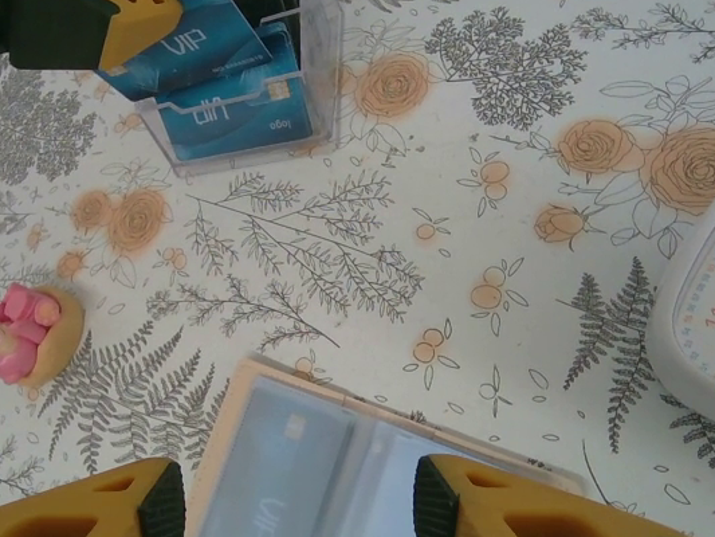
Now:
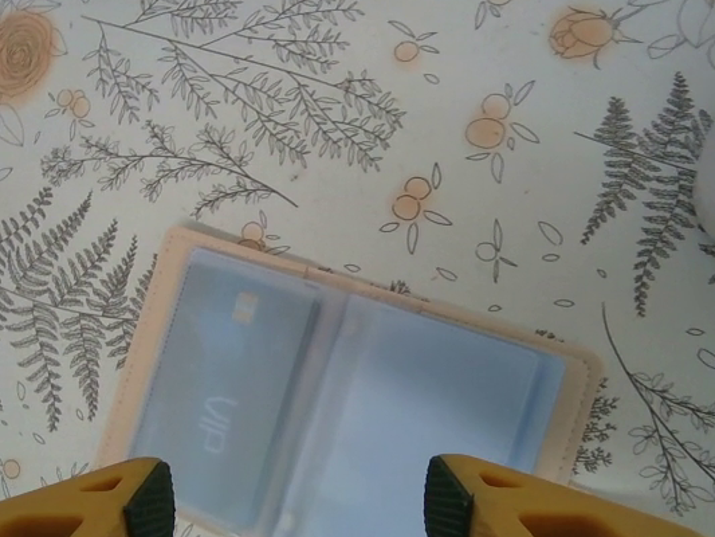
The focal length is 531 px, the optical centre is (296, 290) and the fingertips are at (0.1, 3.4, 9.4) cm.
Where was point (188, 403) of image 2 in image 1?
[246, 502]
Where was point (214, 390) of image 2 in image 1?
[267, 493]
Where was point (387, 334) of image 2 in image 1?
[406, 455]
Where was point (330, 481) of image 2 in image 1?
out of view
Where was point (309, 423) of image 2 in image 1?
[341, 526]
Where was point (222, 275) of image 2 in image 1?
[278, 399]
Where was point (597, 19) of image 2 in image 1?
[571, 213]
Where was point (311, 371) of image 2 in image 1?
[345, 482]
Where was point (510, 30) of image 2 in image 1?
[504, 219]
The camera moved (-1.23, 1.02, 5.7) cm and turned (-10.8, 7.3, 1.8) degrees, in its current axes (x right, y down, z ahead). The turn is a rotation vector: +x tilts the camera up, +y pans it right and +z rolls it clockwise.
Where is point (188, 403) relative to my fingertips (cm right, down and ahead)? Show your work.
In image 1: (246, 502)
Lens distortion: small
Without the rotation = (246, 502) rotated by (10.8, -7.3, -1.8) degrees = (186, 398)
Disparity in y = 398 - 403 = -5 px, too small to triangulate
Depth ≈ 20.0 cm
Right of the camera = (x - centre x) × depth / focal length = (188 - 296) × 20.0 / 531 = -4.1 cm
Down from the camera = (y - centre y) × depth / focal length = (403 - 290) × 20.0 / 531 = 4.3 cm
From the fingertips = (right, down, depth) - fingertips = (-4.1, 4.3, 20.0) - (0.1, 3.4, 9.4) = (-4.2, 0.9, 10.6) cm
Between the fingers? no
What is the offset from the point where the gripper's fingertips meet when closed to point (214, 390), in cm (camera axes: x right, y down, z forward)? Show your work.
In image 1: (267, 493)
Lens distortion: small
Without the rotation = (267, 493) rotated by (10.8, -7.3, -1.8) degrees = (206, 388)
Disparity in x = 206 - 214 = -8 px, too small to triangulate
Depth ≈ 19.7 cm
Right of the camera = (x - centre x) × depth / focal length = (214 - 296) × 19.7 / 531 = -3.0 cm
Down from the camera = (y - centre y) × depth / focal length = (390 - 290) × 19.7 / 531 = 3.7 cm
From the fingertips = (right, down, depth) - fingertips = (-3.0, 3.7, 19.7) - (0.1, 3.4, 9.4) = (-3.1, 0.3, 10.3) cm
Between the fingers? no
